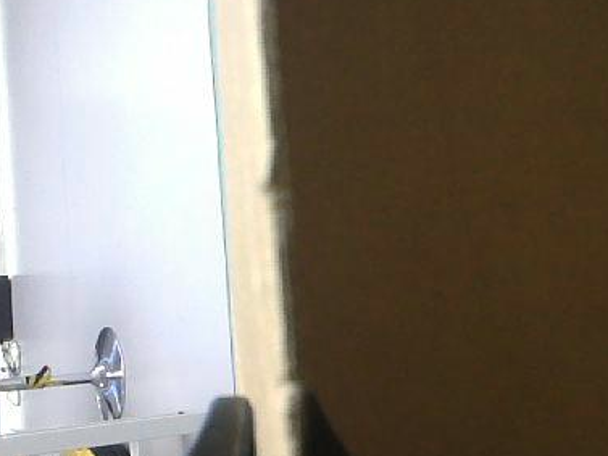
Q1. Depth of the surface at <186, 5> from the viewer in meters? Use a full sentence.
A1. The estimated depth of the surface at <186, 5> from the camera is 2.59 m.

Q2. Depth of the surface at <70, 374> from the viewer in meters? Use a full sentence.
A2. The estimated depth of the surface at <70, 374> from the camera is 3.55 m.

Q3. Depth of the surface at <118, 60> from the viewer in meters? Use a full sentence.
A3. The estimated depth of the surface at <118, 60> from the camera is 3.07 m.

